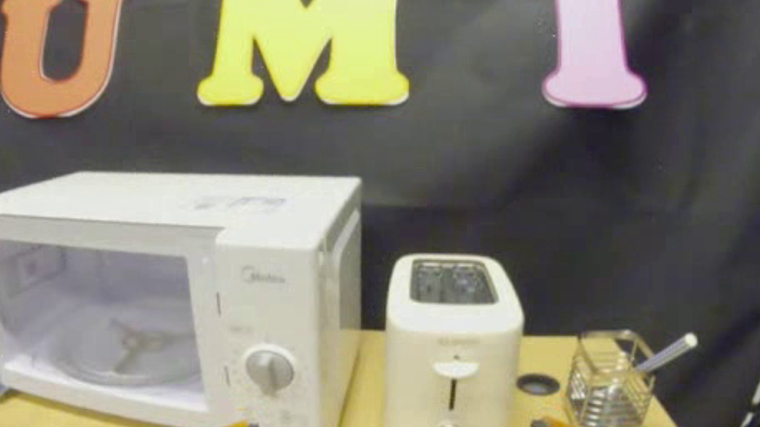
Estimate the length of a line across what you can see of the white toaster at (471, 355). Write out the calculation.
Physical span: about 12.1 cm
Edges: (385, 353), (519, 357)
Span in pixels = sqrt((519 - 385)^2 + (357 - 353)^2) = 134 px
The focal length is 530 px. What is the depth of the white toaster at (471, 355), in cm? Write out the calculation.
Depth = focal length * physical span / span in pixels = 530 * 12.1 / 134 = 47.9 cm
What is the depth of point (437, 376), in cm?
45.2
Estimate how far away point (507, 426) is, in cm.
48.8
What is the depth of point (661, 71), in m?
0.745
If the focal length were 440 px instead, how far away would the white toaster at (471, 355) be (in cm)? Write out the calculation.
Depth = focal length * physical span / span in pixels = 440 * 12.1 / 134 = 39.7 cm
